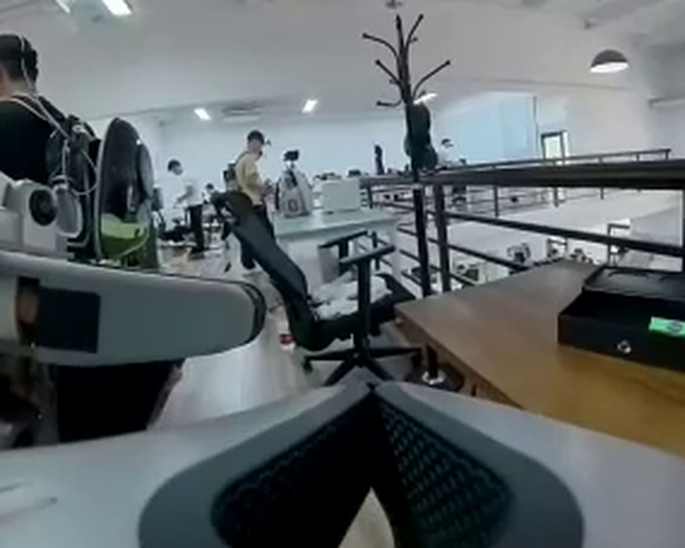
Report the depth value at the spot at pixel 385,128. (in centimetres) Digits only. 492.5
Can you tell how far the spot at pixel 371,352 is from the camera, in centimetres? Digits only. 179.5
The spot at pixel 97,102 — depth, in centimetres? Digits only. 349.2
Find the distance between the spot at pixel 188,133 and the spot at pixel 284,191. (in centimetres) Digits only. 276.3
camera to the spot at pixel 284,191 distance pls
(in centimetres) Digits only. 288.3
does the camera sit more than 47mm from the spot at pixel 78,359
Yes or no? Yes
